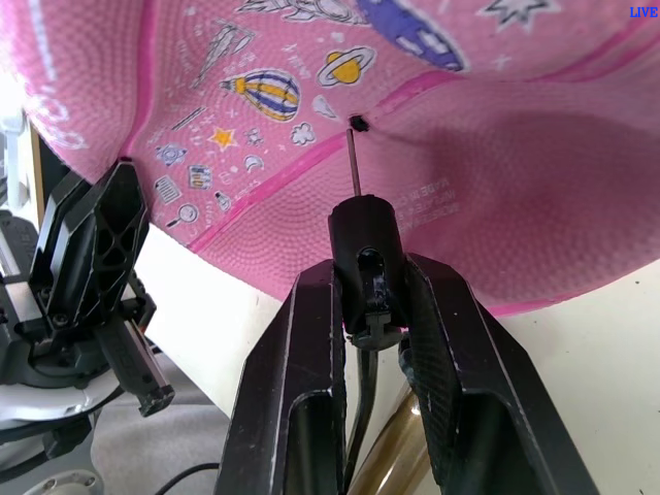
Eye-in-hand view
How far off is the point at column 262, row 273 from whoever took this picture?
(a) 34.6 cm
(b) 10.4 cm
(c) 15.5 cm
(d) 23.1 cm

c

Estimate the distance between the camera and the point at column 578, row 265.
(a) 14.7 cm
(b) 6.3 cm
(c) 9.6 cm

c

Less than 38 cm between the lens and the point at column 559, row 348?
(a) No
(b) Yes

b

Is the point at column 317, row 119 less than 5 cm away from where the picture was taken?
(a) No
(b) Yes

a

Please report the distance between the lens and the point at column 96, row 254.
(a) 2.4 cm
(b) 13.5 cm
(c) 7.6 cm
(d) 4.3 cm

b

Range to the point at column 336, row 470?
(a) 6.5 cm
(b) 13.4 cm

a

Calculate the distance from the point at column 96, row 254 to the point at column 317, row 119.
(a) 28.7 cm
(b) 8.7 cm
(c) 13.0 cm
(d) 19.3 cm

b

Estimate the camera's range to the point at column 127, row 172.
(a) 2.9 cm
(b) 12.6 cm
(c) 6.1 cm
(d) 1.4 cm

b

